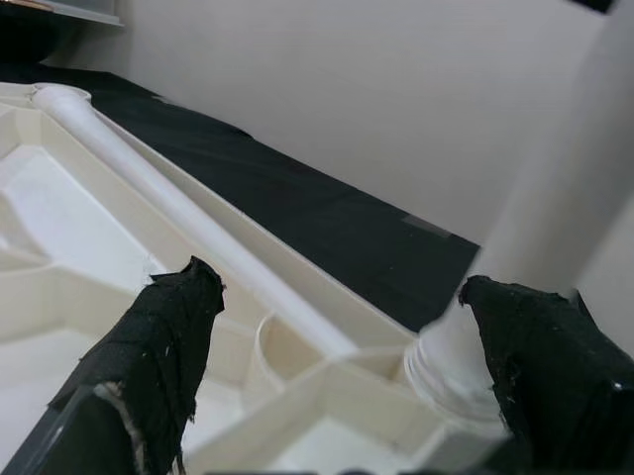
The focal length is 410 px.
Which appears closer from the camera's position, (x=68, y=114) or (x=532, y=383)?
(x=532, y=383)

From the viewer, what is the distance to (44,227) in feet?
0.765

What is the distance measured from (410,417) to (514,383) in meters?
0.112

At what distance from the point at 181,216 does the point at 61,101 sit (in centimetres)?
16.2

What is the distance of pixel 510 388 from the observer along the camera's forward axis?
0.081m

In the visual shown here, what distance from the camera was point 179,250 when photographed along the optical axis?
0.237m

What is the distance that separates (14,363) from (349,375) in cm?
13.7

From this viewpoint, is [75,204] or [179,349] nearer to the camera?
[179,349]

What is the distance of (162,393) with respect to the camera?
0.226 feet

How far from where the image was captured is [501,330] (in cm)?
8.7

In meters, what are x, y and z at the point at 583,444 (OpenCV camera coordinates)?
(0.041, 0.033, 0.064)

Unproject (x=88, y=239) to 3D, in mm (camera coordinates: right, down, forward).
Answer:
(-138, 2, 236)

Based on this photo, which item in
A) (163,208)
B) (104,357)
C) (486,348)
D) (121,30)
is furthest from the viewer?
(121,30)

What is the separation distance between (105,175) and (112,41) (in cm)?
67.4

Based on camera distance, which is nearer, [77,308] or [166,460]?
[166,460]

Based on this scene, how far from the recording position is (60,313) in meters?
0.178

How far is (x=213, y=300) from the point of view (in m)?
0.099

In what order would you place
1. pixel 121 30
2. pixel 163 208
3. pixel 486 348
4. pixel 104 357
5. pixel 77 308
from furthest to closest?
pixel 121 30 → pixel 163 208 → pixel 77 308 → pixel 486 348 → pixel 104 357

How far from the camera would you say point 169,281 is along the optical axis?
0.086m

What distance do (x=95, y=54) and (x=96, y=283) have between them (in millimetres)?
800

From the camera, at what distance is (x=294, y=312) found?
0.199m

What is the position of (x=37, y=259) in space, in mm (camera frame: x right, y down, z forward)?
(-143, 11, 201)

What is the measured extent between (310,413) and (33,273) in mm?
137
